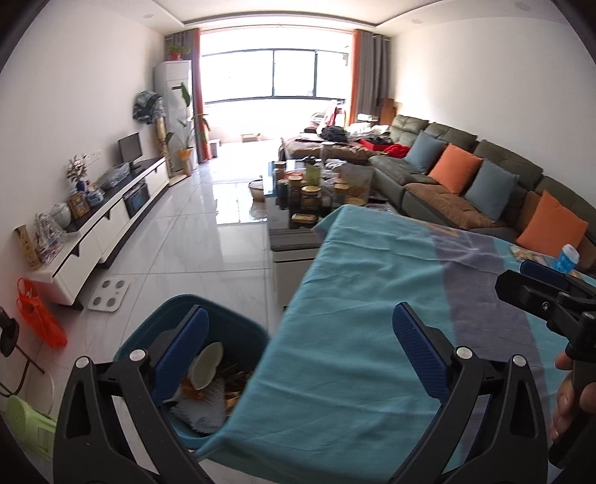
is pixel (308, 276) further away than 0.19 meters from cam
Yes
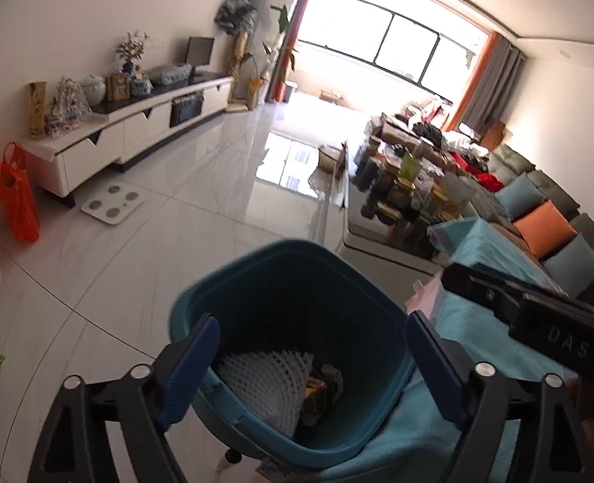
is pixel (390, 165) further away than 1.6 meters from cam
No
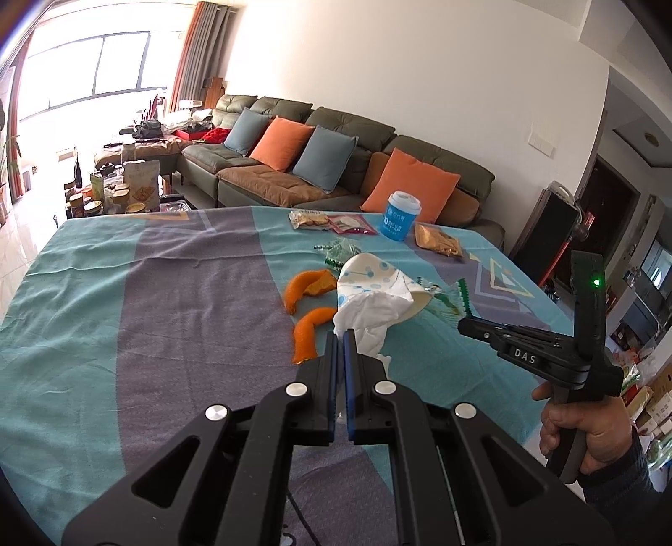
is pixel (171, 173) further away than 3.2 meters from cam
No
